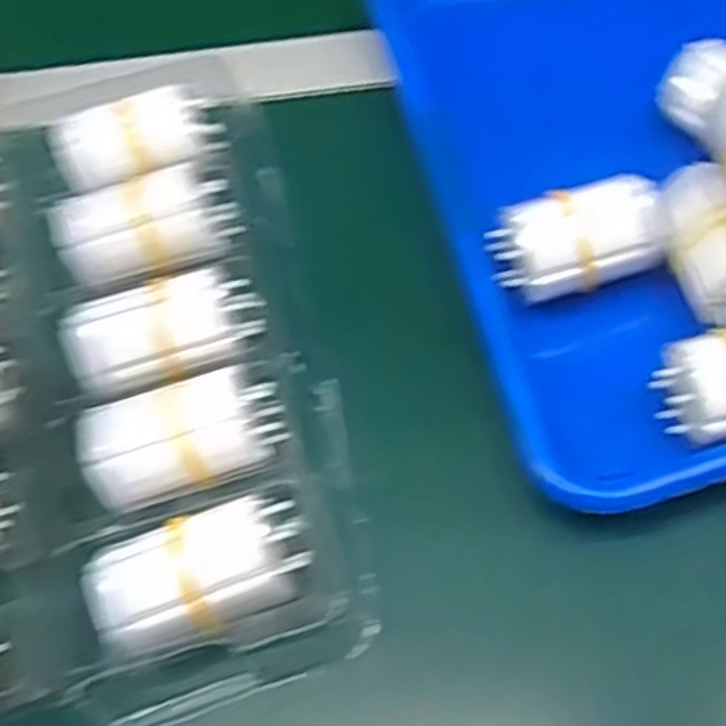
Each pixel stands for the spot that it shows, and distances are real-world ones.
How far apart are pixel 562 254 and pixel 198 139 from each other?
0.18 meters

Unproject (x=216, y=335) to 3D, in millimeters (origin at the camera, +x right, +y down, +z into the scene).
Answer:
(-54, -9, 372)

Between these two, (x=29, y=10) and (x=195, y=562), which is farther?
(x=29, y=10)

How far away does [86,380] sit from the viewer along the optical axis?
1.200 feet

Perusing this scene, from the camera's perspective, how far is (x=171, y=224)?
39.6 cm

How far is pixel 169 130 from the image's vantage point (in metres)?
0.43

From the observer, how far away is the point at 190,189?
1.317 ft

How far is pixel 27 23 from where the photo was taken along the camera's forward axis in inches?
59.64

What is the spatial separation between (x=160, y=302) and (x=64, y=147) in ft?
0.35

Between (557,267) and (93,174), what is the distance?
20.6 centimetres

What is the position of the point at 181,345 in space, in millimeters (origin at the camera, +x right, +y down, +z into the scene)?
(-66, -5, 367)

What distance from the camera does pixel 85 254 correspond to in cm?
39.8

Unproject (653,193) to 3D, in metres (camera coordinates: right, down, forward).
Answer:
(0.115, -0.066, 0.349)

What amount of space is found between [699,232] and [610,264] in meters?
0.04

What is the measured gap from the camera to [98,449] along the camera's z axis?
34.4cm

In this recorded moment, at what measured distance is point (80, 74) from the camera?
1.651 feet

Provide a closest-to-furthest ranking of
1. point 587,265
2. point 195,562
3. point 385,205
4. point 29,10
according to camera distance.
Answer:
point 195,562, point 587,265, point 385,205, point 29,10

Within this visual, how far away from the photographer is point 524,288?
0.36 m

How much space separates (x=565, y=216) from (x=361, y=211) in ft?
0.51

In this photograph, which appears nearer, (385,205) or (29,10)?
(385,205)

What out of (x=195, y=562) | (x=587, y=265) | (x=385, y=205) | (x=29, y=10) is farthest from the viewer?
(x=29, y=10)

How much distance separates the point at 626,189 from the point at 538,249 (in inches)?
1.67
